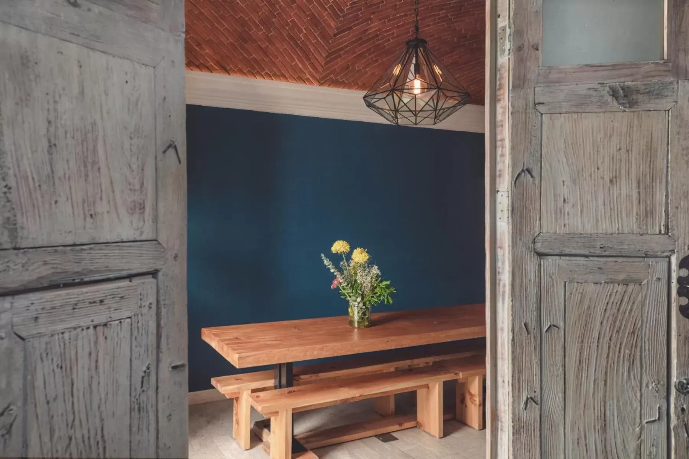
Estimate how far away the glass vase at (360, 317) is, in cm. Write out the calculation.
Edge pixels: (360, 306), (360, 328)
Real size: about 13.7 cm
Size in pixels = 328 - 306 = 22 px
Focal length: about 520 px
Distance = focal length * real size / size in pixels = 520 * 13.7 / 22 = 323.8 cm
